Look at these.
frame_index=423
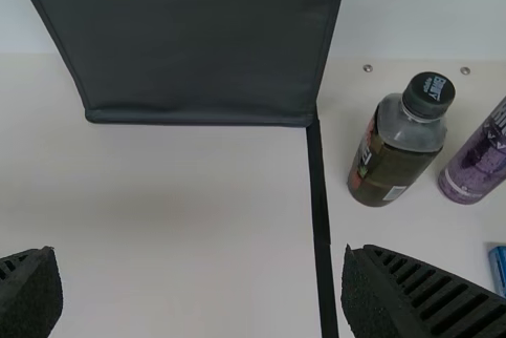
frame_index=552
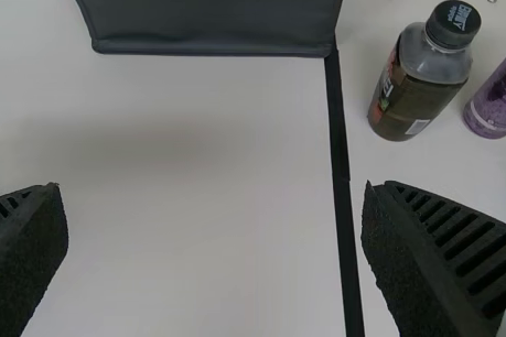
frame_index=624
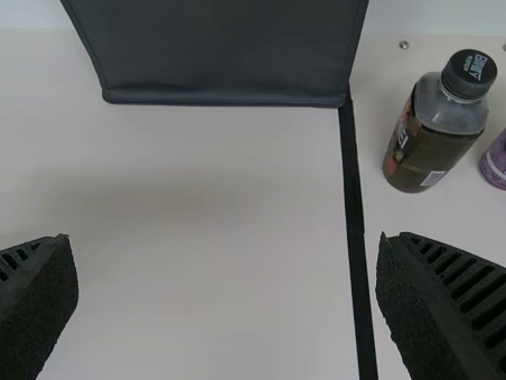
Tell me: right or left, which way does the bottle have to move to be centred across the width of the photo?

left

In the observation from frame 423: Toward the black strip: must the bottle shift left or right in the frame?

left

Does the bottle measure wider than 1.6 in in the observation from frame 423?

yes

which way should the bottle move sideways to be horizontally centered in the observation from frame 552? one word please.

left

